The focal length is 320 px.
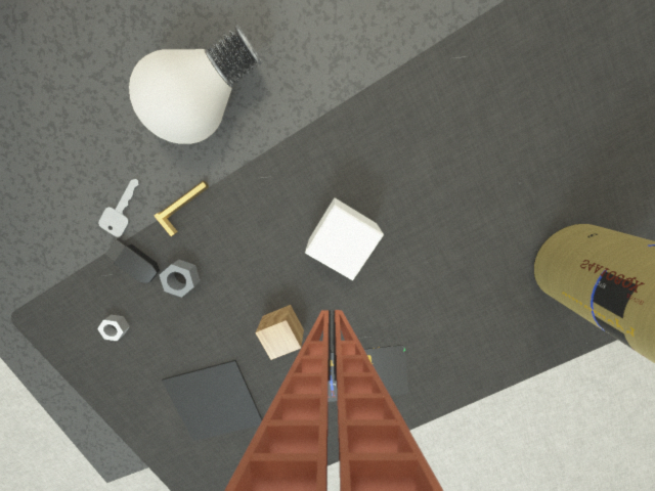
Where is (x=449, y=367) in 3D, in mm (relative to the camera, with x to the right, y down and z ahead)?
(115, 115, 297)

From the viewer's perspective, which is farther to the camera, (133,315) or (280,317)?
(133,315)

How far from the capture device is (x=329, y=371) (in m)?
0.09

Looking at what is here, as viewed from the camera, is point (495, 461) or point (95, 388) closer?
point (95, 388)

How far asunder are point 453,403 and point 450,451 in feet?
3.68

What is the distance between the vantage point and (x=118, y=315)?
28.8 cm

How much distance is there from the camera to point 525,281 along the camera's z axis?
272mm

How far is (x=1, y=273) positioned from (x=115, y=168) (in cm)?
14.9

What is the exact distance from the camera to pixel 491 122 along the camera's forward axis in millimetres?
238

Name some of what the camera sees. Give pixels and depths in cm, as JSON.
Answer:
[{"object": "block", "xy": [280, 332], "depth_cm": 25.8}, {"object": "nut", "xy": [174, 283], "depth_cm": 27.1}, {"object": "cube", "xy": [344, 239], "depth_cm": 22.3}, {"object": "bulb", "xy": [189, 87], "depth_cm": 18.8}, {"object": "plug", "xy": [133, 261], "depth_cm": 26.4}, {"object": "hex key", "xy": [178, 206], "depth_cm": 25.3}]

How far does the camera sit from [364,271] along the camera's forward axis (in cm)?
27.2

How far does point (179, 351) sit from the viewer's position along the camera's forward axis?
0.974ft

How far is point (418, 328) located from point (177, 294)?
8.33 inches

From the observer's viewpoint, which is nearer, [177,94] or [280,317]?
[177,94]

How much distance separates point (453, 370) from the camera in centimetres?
29.8

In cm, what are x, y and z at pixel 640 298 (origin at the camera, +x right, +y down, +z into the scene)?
(17.2, 2.9, 17.4)

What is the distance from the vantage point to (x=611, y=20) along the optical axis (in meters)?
0.22

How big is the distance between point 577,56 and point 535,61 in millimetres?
29
